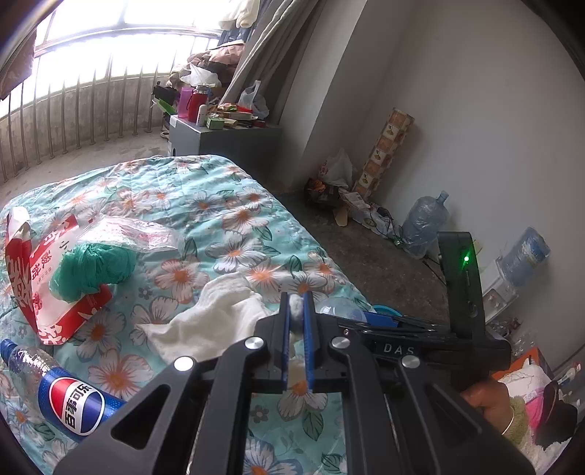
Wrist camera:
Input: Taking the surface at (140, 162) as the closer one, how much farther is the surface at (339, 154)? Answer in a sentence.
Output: The additional distance from the camera to the surface at (339, 154), beyond the surface at (140, 162), is 1.15 m.
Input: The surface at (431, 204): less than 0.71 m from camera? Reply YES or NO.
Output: NO.
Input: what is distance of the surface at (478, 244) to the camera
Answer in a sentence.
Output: The estimated depth of the surface at (478, 244) from the camera is 1.26 m.
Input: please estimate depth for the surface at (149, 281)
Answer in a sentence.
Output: Looking through the camera, the surface at (149, 281) is about 0.22 m away.
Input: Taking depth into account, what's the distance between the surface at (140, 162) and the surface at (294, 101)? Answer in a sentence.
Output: Taking depth into account, the surface at (140, 162) and the surface at (294, 101) are 1.21 m apart.
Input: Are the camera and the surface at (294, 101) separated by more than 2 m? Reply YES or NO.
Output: NO.
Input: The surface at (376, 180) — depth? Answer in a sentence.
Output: The depth of the surface at (376, 180) is 1.51 m.
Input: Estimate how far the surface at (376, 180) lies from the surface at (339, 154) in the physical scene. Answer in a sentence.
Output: The surface at (376, 180) lies at a distance from the surface at (339, 154) of about 0.33 m.
